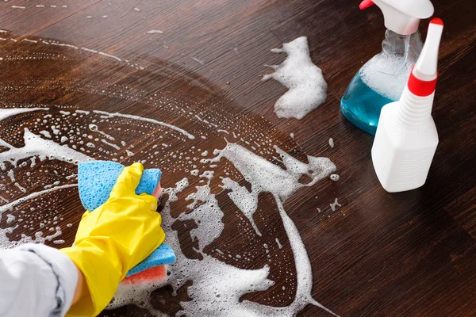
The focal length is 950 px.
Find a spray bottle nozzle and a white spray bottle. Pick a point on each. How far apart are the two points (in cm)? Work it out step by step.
Spray bottle nozzle: at (427, 62), depth ~ 105.7 cm
White spray bottle: at (410, 124), depth ~ 111.5 cm
Offset across the image ~ 6.8 cm
Depth offset = 111.5 - 105.7 = 5.8 cm
Distance = sqrt(offset across the image**2 + depth offset**2) = sqrt(6.8**2 + 5.8**2) = 8.9 cm
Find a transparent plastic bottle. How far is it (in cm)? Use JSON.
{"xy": [381, 80], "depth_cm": 120.9}
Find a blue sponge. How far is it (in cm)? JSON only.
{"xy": [101, 190], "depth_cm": 115.4}
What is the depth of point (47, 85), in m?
1.31
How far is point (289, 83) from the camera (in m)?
1.30
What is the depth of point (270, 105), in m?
1.28
